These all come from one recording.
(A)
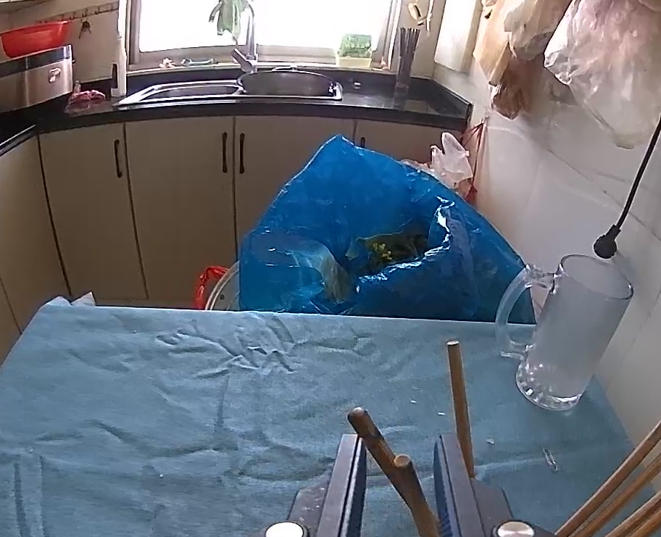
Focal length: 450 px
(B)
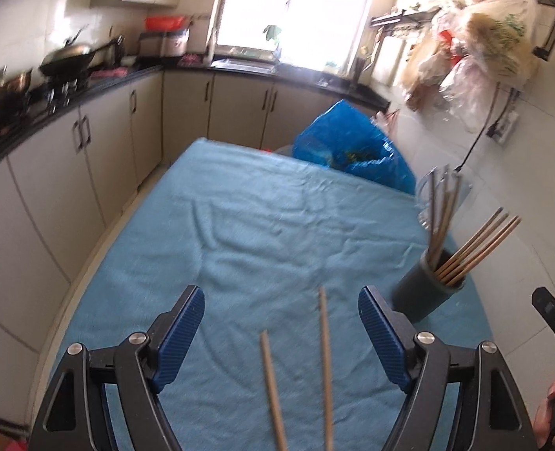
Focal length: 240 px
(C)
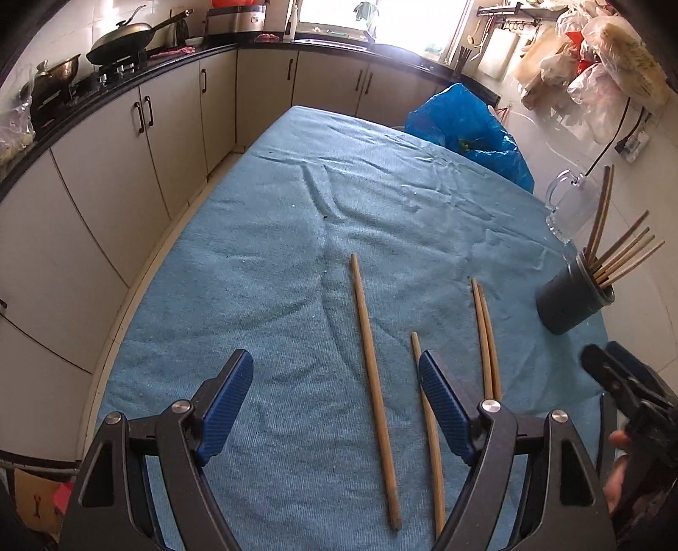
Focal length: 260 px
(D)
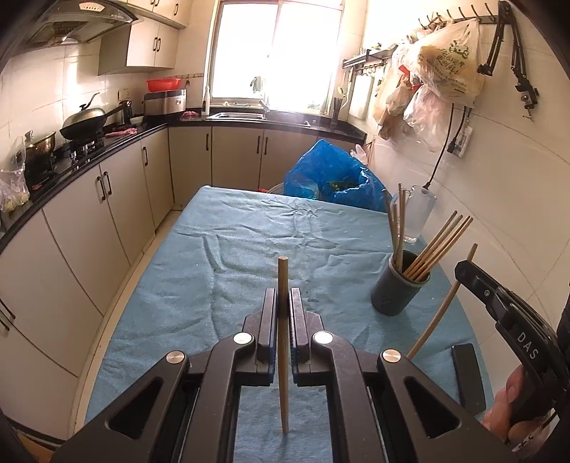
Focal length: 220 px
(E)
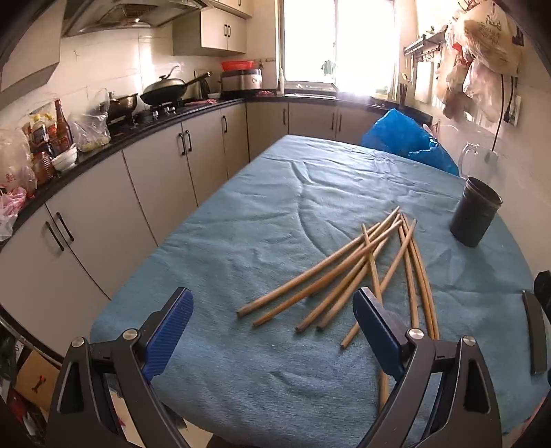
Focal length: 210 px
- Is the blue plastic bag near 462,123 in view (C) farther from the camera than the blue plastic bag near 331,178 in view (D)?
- nope
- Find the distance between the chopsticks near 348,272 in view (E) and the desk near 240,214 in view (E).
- 17.2 cm
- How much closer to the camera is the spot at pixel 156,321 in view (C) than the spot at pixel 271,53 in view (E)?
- 136.6 cm
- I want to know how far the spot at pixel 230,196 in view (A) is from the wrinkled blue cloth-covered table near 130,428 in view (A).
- 112.8 cm
